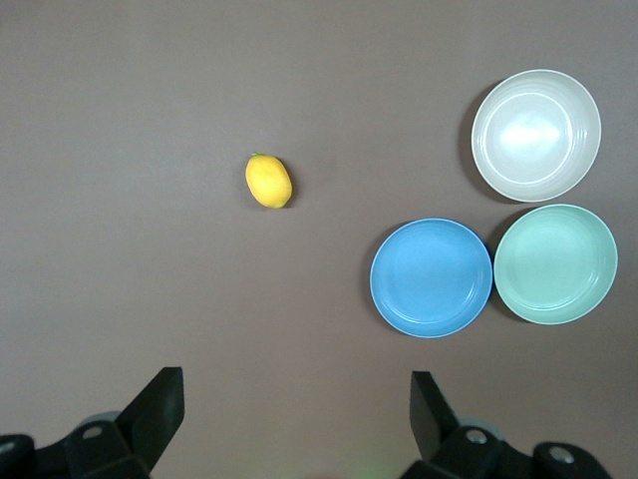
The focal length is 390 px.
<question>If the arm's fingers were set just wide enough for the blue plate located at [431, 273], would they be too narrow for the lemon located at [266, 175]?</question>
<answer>no</answer>
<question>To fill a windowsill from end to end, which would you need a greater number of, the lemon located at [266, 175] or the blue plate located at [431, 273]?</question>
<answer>the lemon</answer>
